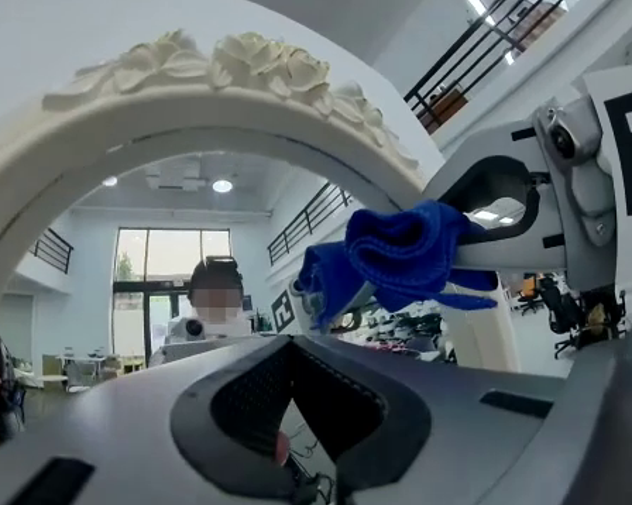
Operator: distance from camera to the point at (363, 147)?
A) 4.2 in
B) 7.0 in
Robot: B
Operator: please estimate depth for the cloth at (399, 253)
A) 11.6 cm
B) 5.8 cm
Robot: A
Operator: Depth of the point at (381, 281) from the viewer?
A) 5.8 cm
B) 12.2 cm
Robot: B
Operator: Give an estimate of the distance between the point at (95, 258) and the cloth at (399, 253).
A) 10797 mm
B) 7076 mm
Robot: B
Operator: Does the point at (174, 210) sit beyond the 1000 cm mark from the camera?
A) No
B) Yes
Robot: A
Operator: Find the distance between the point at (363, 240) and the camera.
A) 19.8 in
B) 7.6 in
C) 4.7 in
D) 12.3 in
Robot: C
